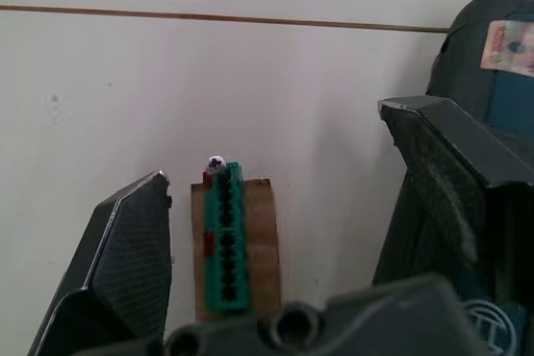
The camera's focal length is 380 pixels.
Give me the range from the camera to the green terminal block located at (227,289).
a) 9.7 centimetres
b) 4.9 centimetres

a

